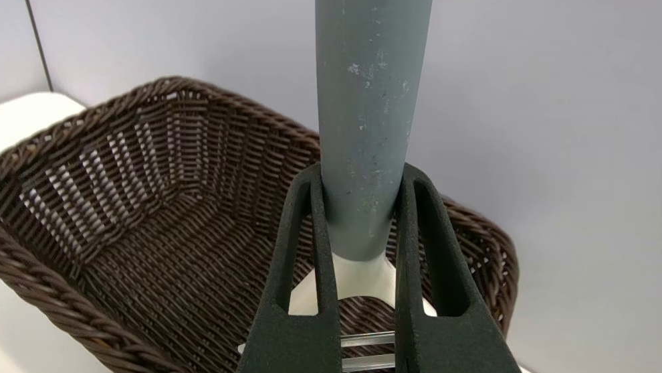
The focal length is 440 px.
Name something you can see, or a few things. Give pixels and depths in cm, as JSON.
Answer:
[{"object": "white Y-shaped peeler", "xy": [368, 75], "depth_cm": 10.6}]

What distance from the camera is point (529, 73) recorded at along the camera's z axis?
22.6 cm

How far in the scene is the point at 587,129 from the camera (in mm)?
226

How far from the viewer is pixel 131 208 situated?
33.4 cm

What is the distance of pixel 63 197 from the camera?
0.284 metres

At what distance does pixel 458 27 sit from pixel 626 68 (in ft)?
0.264

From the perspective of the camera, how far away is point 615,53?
204 mm

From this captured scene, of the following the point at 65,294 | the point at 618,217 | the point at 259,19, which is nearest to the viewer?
the point at 65,294

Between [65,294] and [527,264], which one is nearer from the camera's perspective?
[65,294]

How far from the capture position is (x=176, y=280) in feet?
1.024

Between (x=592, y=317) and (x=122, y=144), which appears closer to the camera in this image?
(x=592, y=317)

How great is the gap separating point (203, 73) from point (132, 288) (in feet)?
0.577

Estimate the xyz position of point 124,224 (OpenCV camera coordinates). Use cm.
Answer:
(-16.1, 3.0, 33.1)

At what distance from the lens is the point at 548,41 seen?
215 mm

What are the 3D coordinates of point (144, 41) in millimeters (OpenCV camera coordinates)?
(-161, -125, 370)

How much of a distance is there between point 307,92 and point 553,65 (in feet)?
0.508

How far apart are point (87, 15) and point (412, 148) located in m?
0.323

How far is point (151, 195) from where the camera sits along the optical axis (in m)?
0.347
